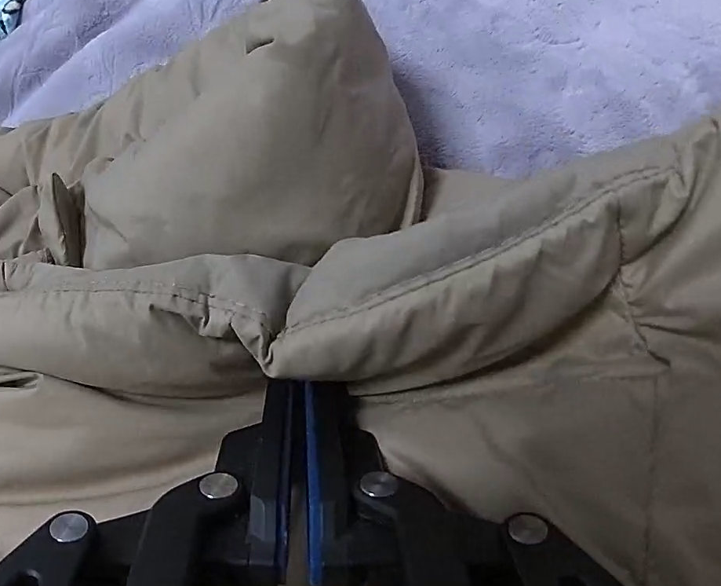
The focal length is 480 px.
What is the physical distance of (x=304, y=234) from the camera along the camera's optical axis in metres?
0.118

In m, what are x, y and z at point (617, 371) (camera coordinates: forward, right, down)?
(0.111, 0.066, 0.020)

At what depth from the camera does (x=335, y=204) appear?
119 millimetres

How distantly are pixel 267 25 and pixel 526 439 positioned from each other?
12.9cm

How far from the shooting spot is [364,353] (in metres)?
0.099

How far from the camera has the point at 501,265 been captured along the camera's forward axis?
0.328 ft

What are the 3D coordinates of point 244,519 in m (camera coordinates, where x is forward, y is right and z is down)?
(0.075, -0.019, 0.039)

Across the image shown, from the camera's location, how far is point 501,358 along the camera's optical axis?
0.380ft

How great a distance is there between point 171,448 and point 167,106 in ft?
0.382

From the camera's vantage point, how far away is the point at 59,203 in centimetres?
14.8

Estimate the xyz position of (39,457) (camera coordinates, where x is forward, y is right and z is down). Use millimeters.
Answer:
(121, -97, 53)

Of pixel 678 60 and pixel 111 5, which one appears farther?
pixel 111 5

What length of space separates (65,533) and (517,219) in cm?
10.8

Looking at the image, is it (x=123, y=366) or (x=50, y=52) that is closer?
(x=123, y=366)

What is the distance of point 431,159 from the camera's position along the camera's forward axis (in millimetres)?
130

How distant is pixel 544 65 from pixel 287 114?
73mm

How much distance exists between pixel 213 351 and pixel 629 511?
109mm

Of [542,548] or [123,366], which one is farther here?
[123,366]

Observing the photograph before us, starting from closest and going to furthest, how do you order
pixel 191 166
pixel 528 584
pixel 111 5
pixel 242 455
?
pixel 528 584 → pixel 242 455 → pixel 191 166 → pixel 111 5

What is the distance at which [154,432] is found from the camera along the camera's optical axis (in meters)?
0.116

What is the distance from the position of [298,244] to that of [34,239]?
0.114m

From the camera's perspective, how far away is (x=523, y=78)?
0.119 meters

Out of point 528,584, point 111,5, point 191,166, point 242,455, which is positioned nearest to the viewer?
point 528,584
